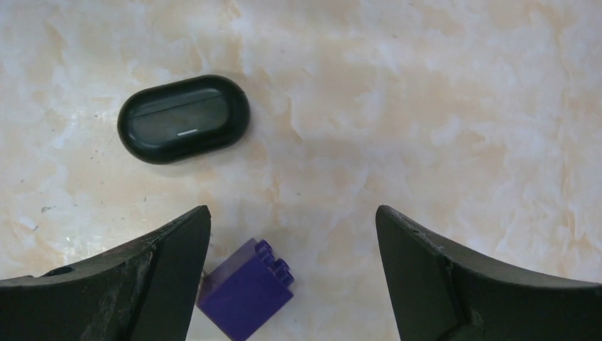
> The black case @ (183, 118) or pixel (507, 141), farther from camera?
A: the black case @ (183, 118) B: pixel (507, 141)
B
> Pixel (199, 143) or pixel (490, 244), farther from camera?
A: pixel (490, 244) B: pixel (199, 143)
A
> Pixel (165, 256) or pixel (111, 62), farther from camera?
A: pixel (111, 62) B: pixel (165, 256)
A
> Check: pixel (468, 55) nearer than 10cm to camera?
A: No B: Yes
A
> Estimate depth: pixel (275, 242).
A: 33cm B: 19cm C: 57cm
B
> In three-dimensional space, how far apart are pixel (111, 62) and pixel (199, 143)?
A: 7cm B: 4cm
A
